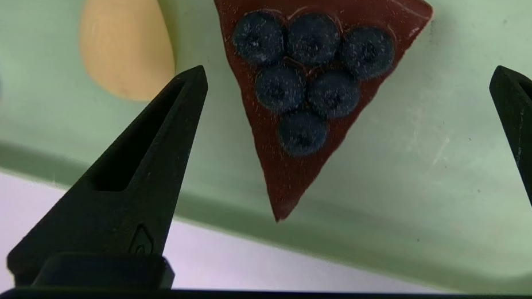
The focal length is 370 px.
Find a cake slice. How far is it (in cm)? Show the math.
Pixel: (323, 16)
Endpoints: (241, 93), (411, 43)
Span in pixels = √((411 - 241)² + (93 - 43)²) = 177 px
Physical span ≈ 5.7 cm
Distance = focal length · physical span / span in pixels = 370 · 5.7 / 177 = 11.9 cm
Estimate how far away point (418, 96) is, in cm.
16.1
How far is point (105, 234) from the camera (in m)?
0.068
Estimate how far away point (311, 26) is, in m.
0.110
